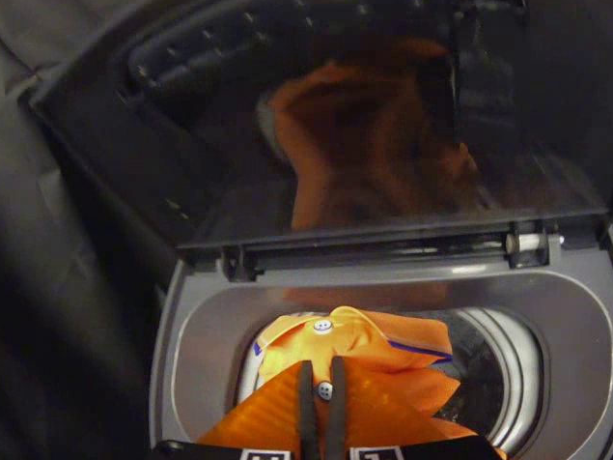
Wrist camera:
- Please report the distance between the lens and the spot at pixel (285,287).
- 164 millimetres
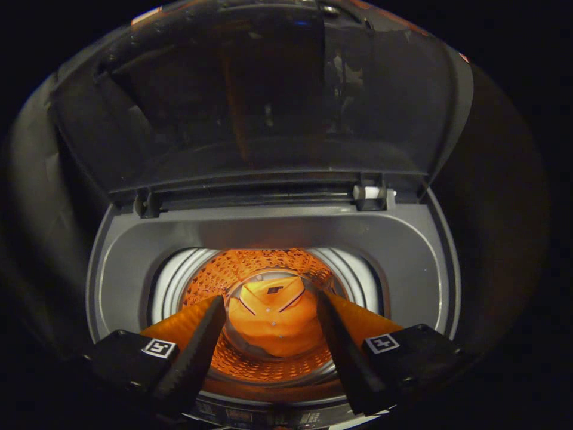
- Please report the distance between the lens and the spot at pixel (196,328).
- 83 millimetres
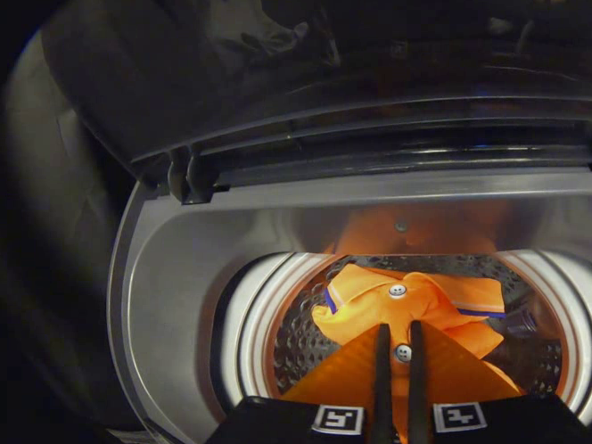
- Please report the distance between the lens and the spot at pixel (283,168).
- 92 millimetres
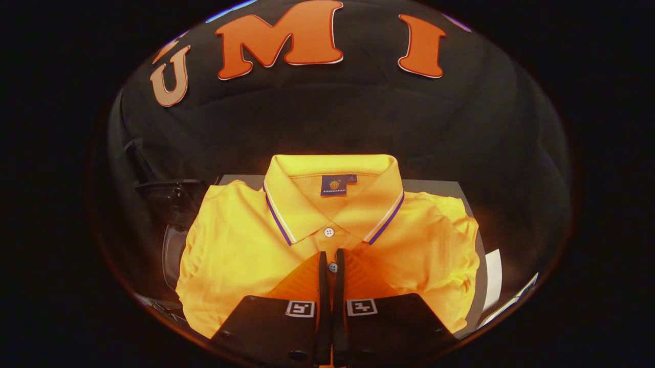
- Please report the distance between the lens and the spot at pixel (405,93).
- 439 millimetres
